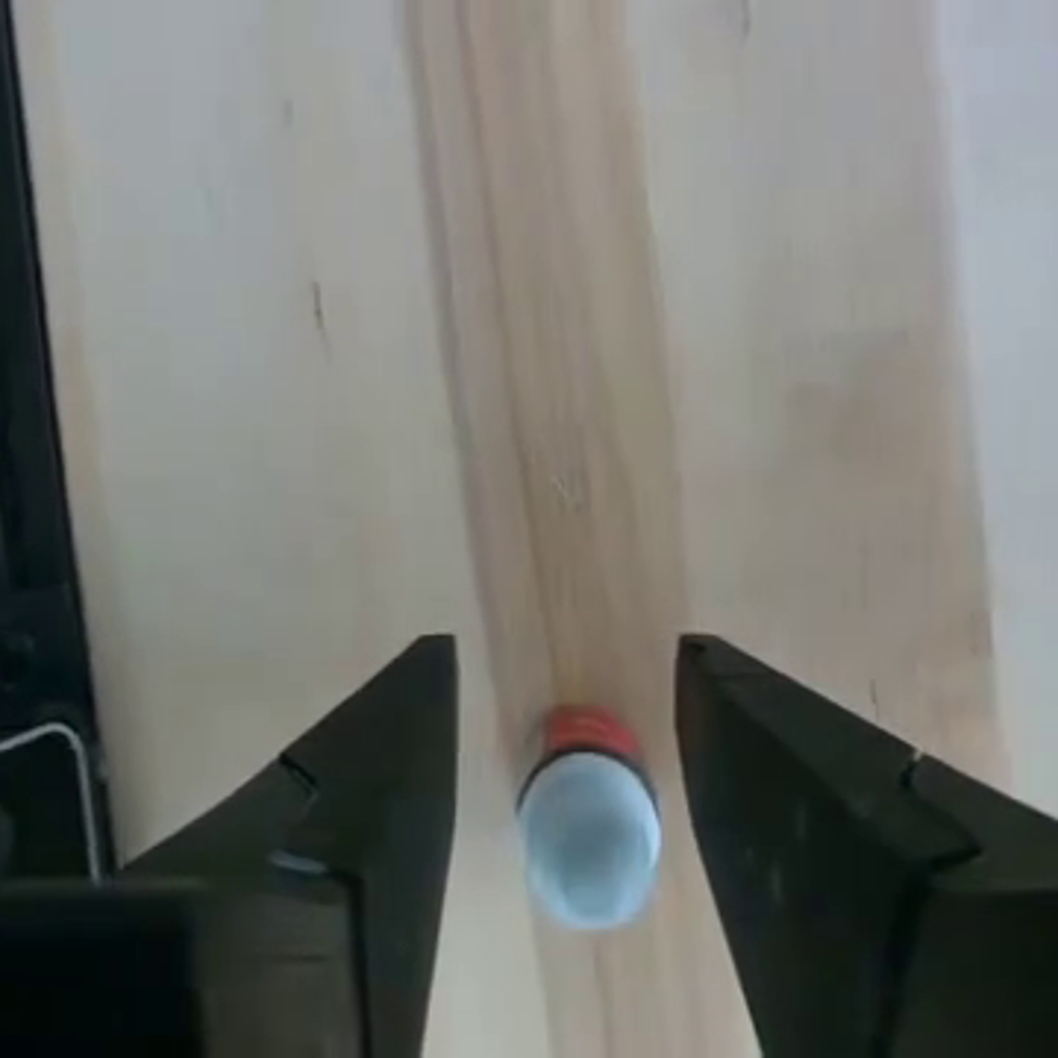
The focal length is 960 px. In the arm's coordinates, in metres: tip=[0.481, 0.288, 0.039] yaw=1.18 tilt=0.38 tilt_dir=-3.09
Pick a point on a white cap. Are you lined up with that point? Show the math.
White cap: at (589, 806)
Spot straight below the gripper: (608, 639)
Error right in the picture ≈ -0.001 m
Error up in the picture ≈ -0.017 m
Picture right, in the arm's axes = (cos(yaw), sin(yaw)) = (cos(1.18), sin(1.18)) = (0.381, 0.925)
Picture up, in the arm's axes = (-sin(yaw), cos(yaw)) = (-0.925, 0.381)
Move = error right × picture right + error up × picture up = -0.001 × (0.381, 0.925) + (-0.017) × (-0.925, 0.381) = (0.015, -0.007) m
New position = tip + move = (0.481, 0.288) + (0.015, -0.007) = (0.496, 0.281) m
Length of the move = √(0.015² + (-0.007)²) = 0.017 m
Lined up (within 0.02 m)? 0.017 < 0.02, so yes
